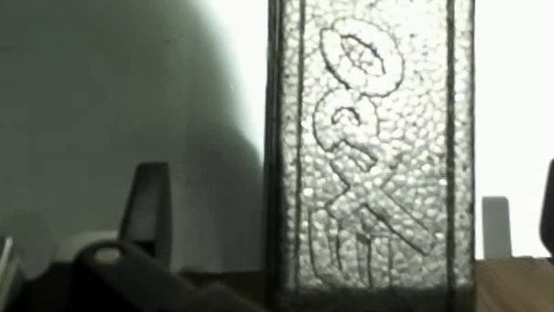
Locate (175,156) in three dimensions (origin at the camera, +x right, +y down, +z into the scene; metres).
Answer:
(-0.030, 0.000, 0.202)

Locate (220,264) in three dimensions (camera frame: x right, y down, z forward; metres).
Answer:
(-0.016, 0.031, 0.197)

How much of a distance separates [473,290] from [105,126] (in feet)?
0.367

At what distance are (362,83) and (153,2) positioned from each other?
73mm

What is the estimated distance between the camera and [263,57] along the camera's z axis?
0.203m

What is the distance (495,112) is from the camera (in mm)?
196

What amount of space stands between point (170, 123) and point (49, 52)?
45 millimetres

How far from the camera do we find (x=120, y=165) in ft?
0.663

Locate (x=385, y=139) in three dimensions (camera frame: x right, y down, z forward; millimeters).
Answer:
(27, -4, 173)

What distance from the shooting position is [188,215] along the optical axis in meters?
0.199

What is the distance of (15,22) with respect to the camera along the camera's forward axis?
208 millimetres

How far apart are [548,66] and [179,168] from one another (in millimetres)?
109

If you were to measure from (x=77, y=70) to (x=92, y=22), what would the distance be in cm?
1.5

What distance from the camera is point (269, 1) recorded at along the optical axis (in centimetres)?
19.6

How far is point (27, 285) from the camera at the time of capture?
0.111 metres

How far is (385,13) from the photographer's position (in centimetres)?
17.4

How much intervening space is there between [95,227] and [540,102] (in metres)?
0.131

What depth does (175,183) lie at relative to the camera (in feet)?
0.659
